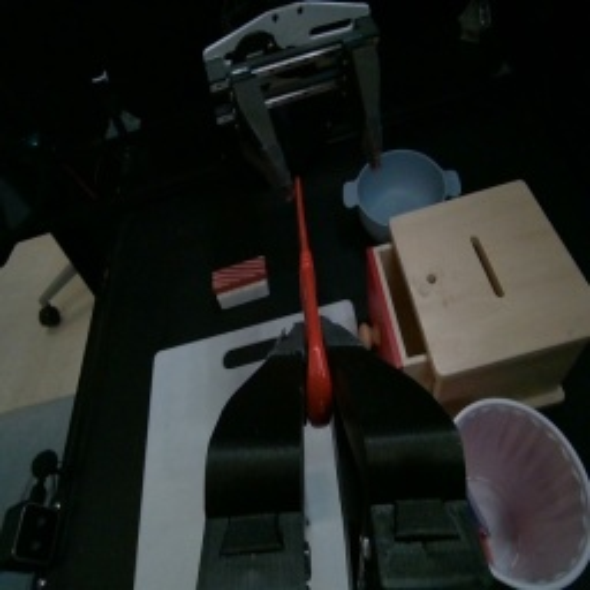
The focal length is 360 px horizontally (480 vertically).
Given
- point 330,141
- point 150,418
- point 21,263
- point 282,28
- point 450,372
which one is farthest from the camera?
point 21,263

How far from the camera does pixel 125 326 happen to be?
1.700 feet

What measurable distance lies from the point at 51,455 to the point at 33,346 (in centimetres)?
122.4

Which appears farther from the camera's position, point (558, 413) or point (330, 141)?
point (330, 141)

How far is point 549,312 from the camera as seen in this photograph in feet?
1.005

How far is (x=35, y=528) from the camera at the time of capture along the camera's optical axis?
0.374 meters

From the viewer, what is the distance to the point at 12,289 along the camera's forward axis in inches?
62.01

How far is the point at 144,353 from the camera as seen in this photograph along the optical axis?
0.491 m

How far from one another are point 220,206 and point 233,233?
0.060 metres

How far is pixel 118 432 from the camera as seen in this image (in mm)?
442

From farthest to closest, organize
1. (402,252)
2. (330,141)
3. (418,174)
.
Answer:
(330,141), (418,174), (402,252)

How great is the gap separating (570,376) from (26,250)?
2062 mm

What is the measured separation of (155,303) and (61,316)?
1188mm

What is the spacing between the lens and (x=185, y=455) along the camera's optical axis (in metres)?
0.415

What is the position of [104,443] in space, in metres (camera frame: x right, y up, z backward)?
(-0.236, -0.136, -0.438)

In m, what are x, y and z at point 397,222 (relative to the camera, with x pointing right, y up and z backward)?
(0.105, 0.057, -0.377)

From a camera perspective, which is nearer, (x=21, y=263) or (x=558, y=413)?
(x=558, y=413)

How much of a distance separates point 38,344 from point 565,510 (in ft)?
5.458

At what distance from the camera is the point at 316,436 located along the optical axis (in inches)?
15.75

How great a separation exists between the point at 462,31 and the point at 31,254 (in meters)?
1.860

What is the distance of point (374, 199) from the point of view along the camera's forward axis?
21.15 inches

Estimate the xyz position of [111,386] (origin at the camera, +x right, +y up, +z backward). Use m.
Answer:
(-0.246, -0.090, -0.475)

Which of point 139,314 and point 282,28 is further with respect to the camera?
point 139,314
